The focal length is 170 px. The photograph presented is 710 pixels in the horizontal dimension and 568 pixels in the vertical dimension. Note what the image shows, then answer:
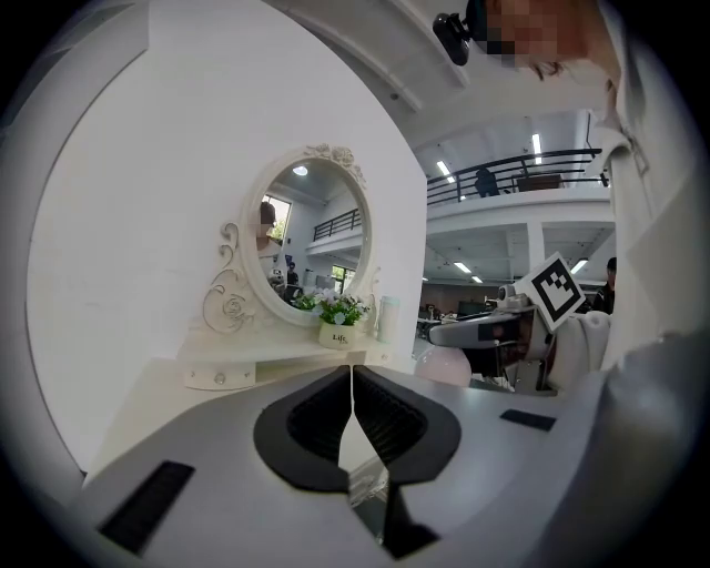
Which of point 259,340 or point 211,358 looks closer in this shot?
point 211,358

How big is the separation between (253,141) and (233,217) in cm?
26.9

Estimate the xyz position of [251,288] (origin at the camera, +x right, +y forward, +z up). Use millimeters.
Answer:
(-281, 420, -14)

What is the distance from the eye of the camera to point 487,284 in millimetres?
4626

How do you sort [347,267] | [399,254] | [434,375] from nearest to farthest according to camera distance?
[434,375] → [347,267] → [399,254]

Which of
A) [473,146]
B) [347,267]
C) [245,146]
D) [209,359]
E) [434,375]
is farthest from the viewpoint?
[473,146]

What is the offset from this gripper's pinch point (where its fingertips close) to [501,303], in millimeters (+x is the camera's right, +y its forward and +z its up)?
(190, 70, 27)

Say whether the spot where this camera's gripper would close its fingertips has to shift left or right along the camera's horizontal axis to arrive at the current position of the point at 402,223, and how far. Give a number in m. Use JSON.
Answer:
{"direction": "right", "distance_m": 0.266}

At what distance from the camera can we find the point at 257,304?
17.18 inches

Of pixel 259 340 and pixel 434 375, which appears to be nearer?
pixel 434 375

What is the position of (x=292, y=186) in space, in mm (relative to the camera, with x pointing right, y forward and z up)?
(-204, 497, 326)

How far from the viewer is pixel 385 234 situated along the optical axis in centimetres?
77.0

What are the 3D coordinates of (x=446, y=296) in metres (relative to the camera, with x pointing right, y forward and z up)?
(2.816, 4.670, -0.386)

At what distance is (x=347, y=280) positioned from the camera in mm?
663

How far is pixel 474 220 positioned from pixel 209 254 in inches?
140.67

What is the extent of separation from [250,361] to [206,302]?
7.55 inches

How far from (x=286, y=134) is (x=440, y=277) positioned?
201.55 inches

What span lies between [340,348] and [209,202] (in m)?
0.563

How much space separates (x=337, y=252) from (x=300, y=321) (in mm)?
292

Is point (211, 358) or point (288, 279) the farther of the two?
point (288, 279)

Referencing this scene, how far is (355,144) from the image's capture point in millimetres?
636

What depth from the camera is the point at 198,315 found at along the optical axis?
335 millimetres

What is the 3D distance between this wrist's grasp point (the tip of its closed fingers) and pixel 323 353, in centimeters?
38.3

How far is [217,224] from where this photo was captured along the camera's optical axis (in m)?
0.362

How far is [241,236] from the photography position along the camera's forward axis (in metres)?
0.390

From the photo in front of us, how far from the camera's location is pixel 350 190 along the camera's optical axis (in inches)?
25.52

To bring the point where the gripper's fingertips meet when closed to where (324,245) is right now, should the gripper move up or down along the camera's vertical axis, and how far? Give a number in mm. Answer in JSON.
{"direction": "up", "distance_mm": 194}
